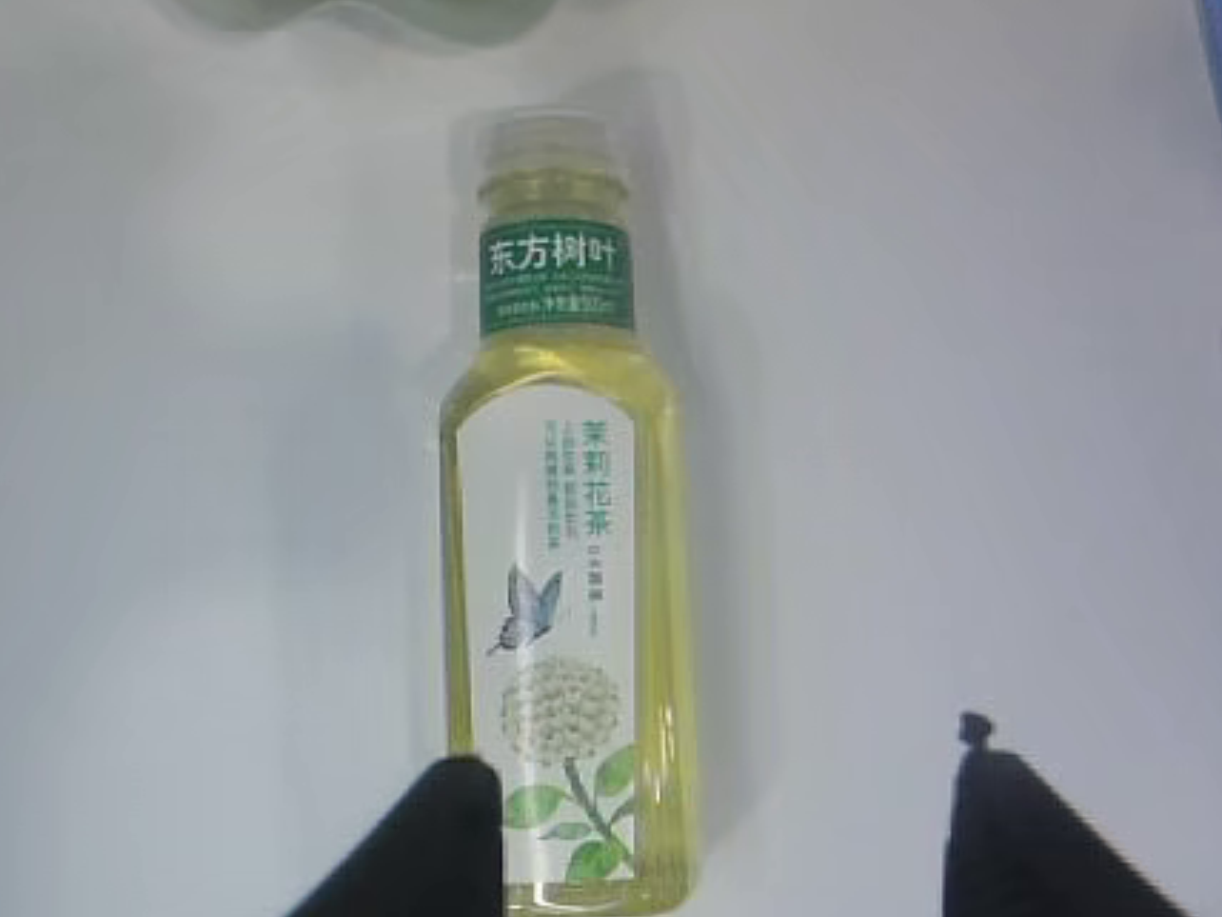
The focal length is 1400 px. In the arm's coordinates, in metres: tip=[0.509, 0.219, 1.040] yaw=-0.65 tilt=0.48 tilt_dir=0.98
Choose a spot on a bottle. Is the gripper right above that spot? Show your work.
Bottle: pixel (566, 612)
Spot straight below the gripper: (741, 706)
Offset right in the picture ~ -0.042 m
Offset up in the picture ~ 0.025 m
Picture right, in the arm's axes = (cos(yaw), sin(yaw)) = (cos(-0.65), sin(-0.65)) = (0.796, -0.605)
Picture up, in the arm's axes = (-sin(yaw), cos(yaw)) = (0.605, 0.796)
Move = offset right * picture right + offset up * picture up = -0.042 * (0.796, -0.605) + 0.025 * (0.605, 0.796) = (-0.018, 0.045) m
Goal = tip + move = (0.509, 0.219) + (-0.018, 0.045) = (0.491, 0.264) m
Distance to move = sqrt((-0.018)**2 + 0.045**2) = 0.048 m
Lined up (within 0.02 m)? 0.048 >= 0.02, so no
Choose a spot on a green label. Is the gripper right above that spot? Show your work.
Green label: pixel (546, 269)
Spot straight below the gripper: (741, 706)
Offset right in the picture ~ -0.050 m
Offset up in the picture ~ 0.112 m
Picture right, in the arm's axes = (cos(yaw), sin(yaw)) = (cos(-0.65), sin(-0.65)) = (0.796, -0.605)
Picture up, in the arm's axes = (-sin(yaw), cos(yaw)) = (0.605, 0.796)
Move = offset right * picture right + offset up * picture up = -0.050 * (0.796, -0.605) + 0.112 * (0.605, 0.796) = (0.028, 0.119) m
Goal = tip + move = (0.509, 0.219) + (0.028, 0.119) = (0.537, 0.338) m
Distance to move = sqrt(0.028**2 + 0.119**2) = 0.122 m
Lined up (within 0.02 m)? 0.122 >= 0.02, so no
